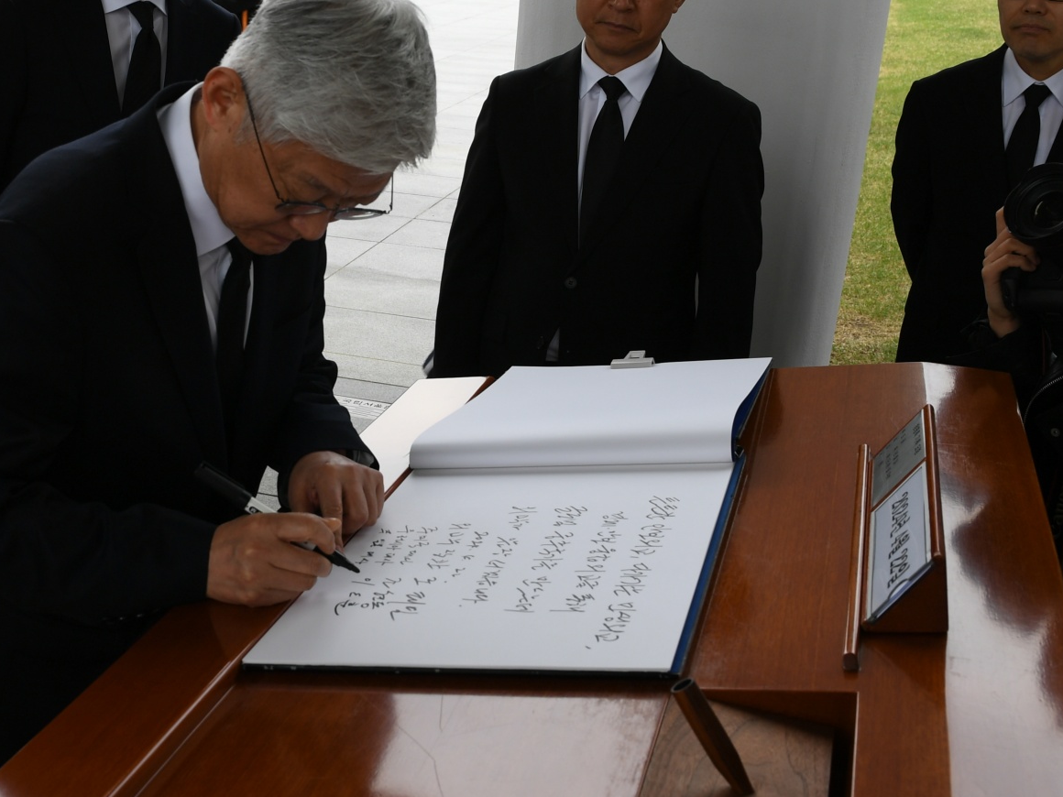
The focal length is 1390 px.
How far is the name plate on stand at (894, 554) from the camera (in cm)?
128.5
